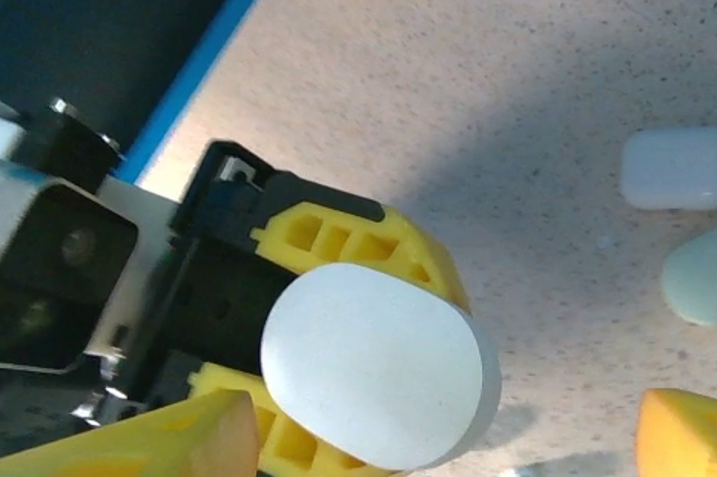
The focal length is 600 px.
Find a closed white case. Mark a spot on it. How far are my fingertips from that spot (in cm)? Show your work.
Where the fingertips would meet: pixel (445, 420), depth ≈ 9.3 cm
Closed white case: pixel (375, 384), depth ≈ 13.5 cm
Forward = object depth - fingertip depth = 13.5 - 9.3 = 4.2 cm
Right of the fingertips ≈ -1.5 cm
Down from the fingertips ≈ 0.7 cm
Distance = √(forward² + right² + down²) = √(4.2² + (-1.5)² + 0.7²) = 4.5 cm
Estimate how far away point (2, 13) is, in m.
0.542
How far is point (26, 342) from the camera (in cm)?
13.6
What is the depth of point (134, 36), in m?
0.626
